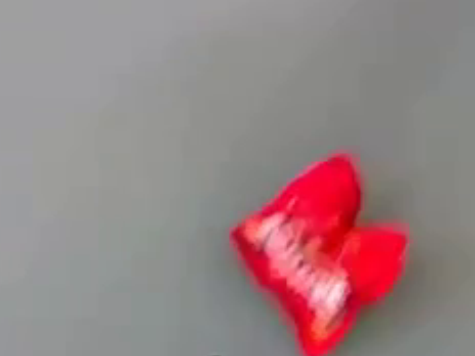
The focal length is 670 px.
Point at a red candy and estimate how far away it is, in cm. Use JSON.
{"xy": [324, 264], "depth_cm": 27.8}
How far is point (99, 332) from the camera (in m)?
0.296
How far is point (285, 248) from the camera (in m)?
0.282
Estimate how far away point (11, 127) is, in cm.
34.2
